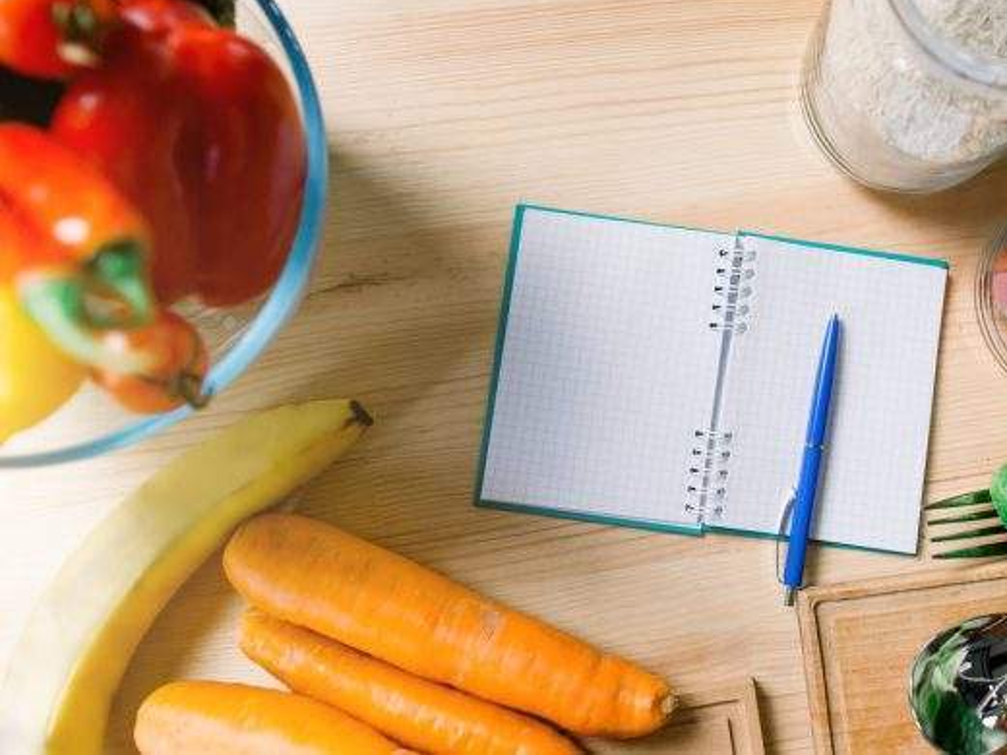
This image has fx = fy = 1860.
Setting the blue ballpoint pen against the teal notebook cover, the bigger one is the teal notebook cover.
Width-wise, the carrot at pixel x=436, y=628 comes in at 0.04 metres.
At full length, the carrot at pixel x=436, y=628 measures close to 0.21 metres.
Seen from the camera, the carrot at pixel x=436, y=628 lies at a depth of 0.85 metres.
